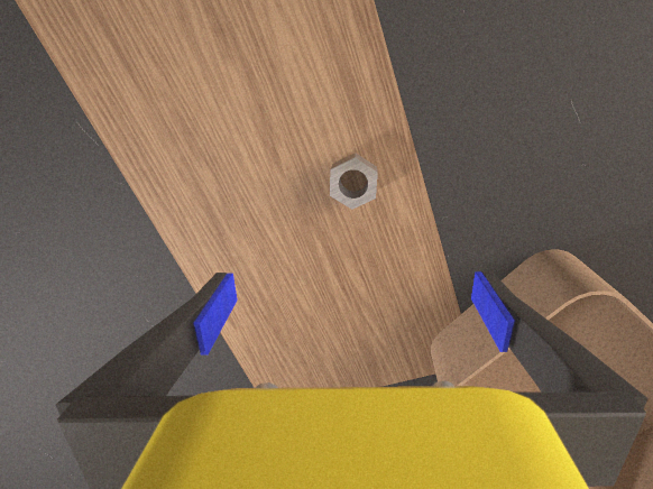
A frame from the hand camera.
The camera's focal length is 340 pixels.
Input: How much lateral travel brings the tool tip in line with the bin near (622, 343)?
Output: 9.2 inches right
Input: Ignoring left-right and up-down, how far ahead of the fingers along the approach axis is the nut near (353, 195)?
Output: 4.6 inches
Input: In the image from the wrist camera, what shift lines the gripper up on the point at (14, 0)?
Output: 8.2 inches left, then 4.8 inches up
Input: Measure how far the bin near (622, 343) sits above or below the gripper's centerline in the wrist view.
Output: 5.5 inches down
